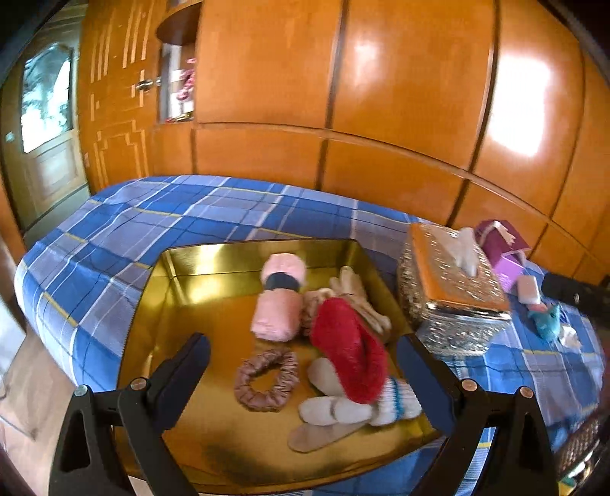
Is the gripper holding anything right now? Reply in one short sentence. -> No, its jaws are open and it isn't holding anything.
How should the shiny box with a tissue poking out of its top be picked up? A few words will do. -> Grip its sides, keeping it upright.
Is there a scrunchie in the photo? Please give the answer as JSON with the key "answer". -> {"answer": "yes"}
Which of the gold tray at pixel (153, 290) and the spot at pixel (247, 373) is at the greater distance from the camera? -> the gold tray at pixel (153, 290)
